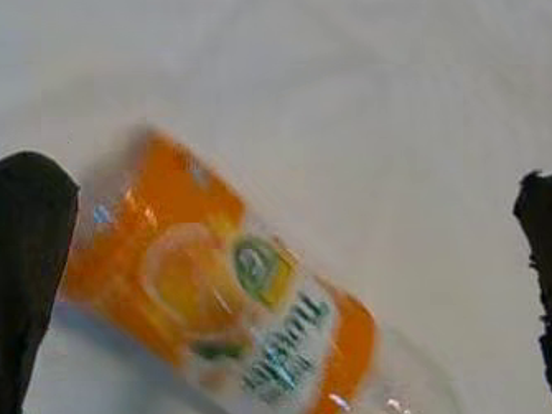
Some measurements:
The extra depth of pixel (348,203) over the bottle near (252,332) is 10.6 cm.
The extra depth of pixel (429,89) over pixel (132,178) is 17.6 cm.
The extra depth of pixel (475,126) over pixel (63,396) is 16.4 cm.
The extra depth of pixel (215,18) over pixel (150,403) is 6.8 cm.
